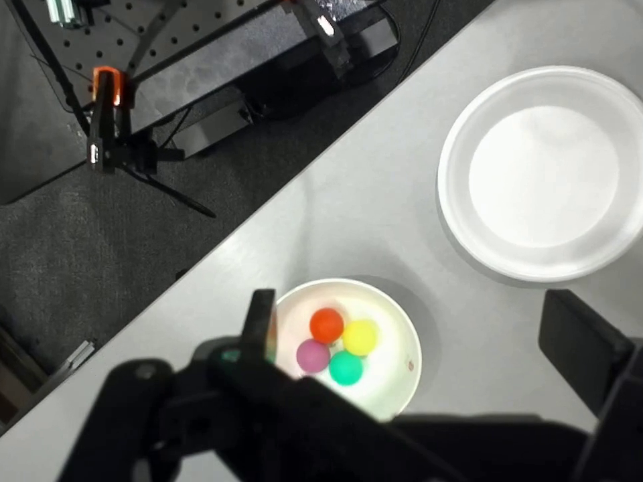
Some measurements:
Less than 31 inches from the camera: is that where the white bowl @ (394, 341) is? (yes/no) yes
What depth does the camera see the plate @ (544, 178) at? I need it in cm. That's 53.4 centimetres.
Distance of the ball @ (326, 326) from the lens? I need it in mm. Close to 544 millimetres.
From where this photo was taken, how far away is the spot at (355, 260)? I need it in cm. That's 57.3 centimetres.
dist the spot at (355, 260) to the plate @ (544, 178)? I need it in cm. Somewhere around 22.3 centimetres.
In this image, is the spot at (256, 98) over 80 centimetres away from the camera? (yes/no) yes
